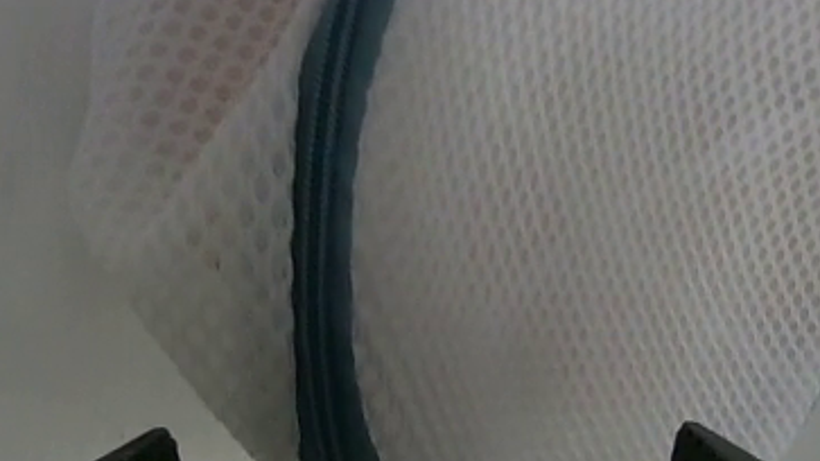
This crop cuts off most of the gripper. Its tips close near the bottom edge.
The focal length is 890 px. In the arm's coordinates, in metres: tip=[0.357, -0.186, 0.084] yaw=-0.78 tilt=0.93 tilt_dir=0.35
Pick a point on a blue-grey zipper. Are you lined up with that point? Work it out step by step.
Blue-grey zipper: at (330, 240)
Going straight down, the gripper lands at: (416, 446)
Error right in the image ≈ -0.022 m
Error up in the image ≈ 0.034 m
Image right, in the arm's axes = (cos(yaw), sin(yaw)) = (cos(-0.78), sin(-0.78)) = (0.711, -0.703)
Image up, in the arm's axes = (-sin(yaw), cos(yaw)) = (0.703, 0.711)
Move = error right × image right + error up × image up = -0.022 × (0.711, -0.703) + 0.034 × (0.703, 0.711) = (0.008, 0.040) m
Goal = tip + move = (0.357, -0.186) + (0.008, 0.040) = (0.365, -0.146) m
Length of the move = √(0.008² + 0.040²) = 0.041 m
Lined up (within 0.02 m)? 0.041 ≥ 0.02, so no
